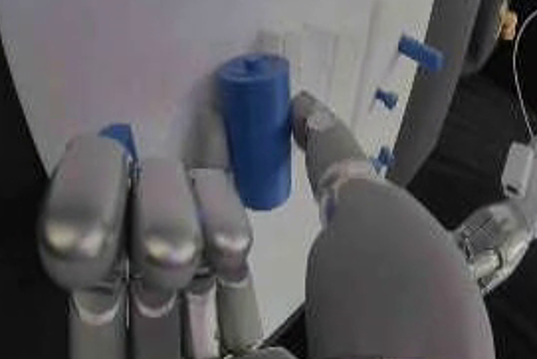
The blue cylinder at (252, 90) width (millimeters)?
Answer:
Around 29 mm across.
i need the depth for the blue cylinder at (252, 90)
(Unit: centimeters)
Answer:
That's 10 cm.
